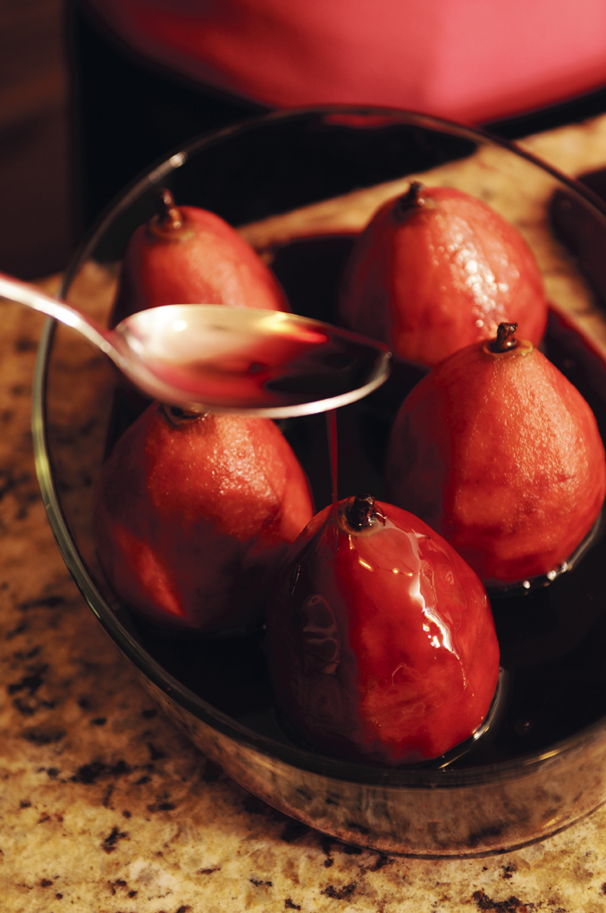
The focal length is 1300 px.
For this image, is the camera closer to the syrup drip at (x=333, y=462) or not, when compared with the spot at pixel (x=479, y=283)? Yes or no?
yes
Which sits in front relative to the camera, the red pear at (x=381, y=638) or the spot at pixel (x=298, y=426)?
I'd say the red pear at (x=381, y=638).
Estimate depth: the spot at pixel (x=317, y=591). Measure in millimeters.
366 mm or so.
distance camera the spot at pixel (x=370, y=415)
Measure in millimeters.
Roughly 497 mm.
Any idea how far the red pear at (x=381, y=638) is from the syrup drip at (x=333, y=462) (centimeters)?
Best guess: 5.9 cm.
